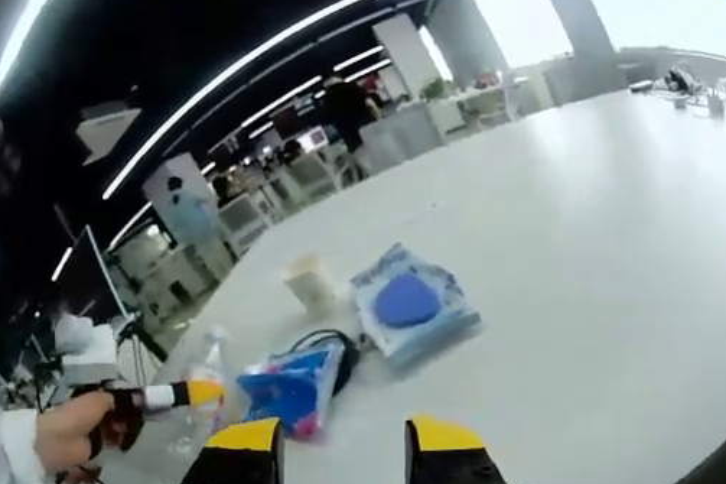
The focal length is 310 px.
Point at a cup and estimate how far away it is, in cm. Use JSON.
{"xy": [309, 279], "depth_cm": 43.2}
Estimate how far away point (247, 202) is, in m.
2.977
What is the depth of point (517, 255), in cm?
34.7
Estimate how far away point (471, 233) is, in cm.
44.8
